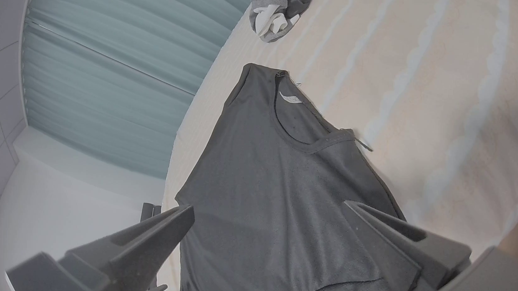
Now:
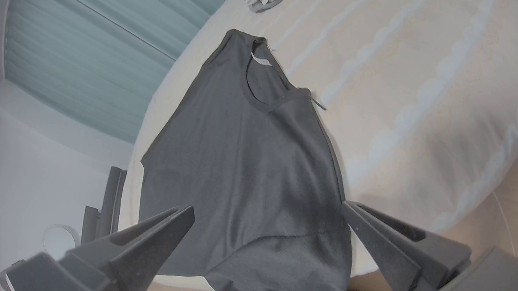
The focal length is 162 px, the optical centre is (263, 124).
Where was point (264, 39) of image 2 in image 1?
[285, 72]
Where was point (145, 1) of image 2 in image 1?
[154, 42]
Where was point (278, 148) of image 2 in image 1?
[330, 195]
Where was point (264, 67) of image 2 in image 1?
[295, 105]
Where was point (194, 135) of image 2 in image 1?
[231, 178]
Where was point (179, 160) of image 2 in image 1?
[218, 203]
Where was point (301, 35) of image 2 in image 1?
[326, 65]
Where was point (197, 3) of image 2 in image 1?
[204, 37]
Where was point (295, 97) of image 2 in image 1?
[339, 140]
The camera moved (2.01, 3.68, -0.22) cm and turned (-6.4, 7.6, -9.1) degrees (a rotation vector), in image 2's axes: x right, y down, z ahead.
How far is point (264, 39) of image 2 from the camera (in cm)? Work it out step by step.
In image 1: (285, 72)
Lens distortion: too large to triangulate
Estimated depth: about 28.2 cm
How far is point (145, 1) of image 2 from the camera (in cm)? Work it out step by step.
In image 1: (154, 42)
Lens distortion: too large to triangulate
Estimated depth: about 102.9 cm
